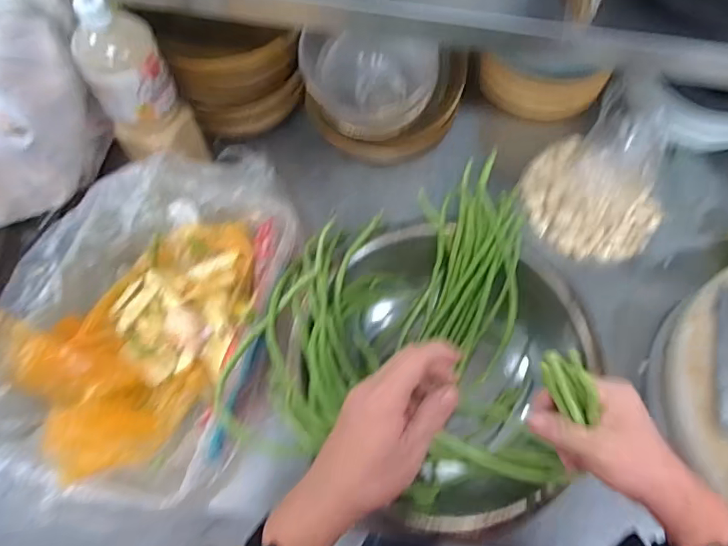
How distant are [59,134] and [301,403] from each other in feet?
1.469

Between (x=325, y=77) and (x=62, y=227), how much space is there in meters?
0.389

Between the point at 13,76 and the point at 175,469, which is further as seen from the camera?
the point at 13,76

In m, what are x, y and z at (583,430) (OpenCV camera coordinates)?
(0.159, 0.114, 0.355)

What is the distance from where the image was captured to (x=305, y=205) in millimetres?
818

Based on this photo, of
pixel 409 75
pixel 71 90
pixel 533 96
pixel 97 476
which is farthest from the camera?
pixel 533 96

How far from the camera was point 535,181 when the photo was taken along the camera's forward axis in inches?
30.42

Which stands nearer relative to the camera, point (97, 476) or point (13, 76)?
point (97, 476)

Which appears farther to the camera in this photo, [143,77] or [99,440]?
[143,77]

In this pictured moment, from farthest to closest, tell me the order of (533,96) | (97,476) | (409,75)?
(533,96) > (409,75) > (97,476)

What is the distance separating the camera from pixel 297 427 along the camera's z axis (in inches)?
21.65

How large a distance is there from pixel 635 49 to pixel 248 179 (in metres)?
0.597

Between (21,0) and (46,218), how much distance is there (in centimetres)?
26.0

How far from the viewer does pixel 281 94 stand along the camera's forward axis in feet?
2.606

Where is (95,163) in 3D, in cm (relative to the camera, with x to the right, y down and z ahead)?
(-38.7, -16.0, 76.8)

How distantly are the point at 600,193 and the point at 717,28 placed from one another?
0.878ft

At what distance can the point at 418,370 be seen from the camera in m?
0.344

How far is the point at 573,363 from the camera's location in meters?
0.351

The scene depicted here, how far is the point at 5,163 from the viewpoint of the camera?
646mm

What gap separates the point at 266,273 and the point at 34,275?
259 millimetres

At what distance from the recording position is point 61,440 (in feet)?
1.647

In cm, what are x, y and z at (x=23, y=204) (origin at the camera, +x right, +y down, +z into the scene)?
(-43.9, -8.9, 69.6)

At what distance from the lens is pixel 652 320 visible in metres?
0.697
